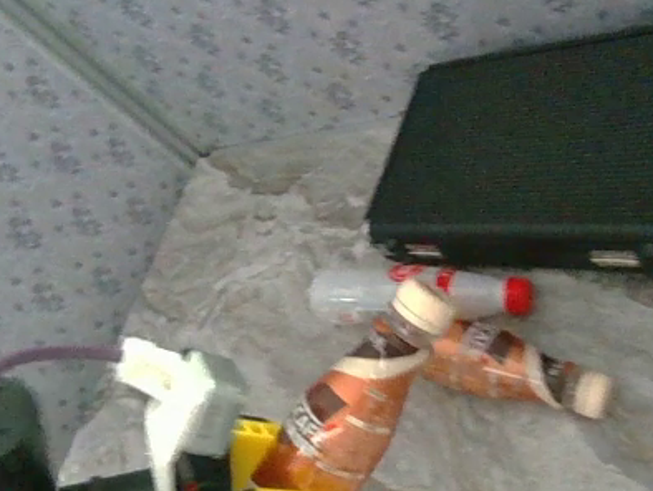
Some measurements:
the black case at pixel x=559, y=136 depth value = 53.3 cm
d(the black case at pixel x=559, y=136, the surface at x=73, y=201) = 64.0 cm
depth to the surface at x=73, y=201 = 88.9 cm
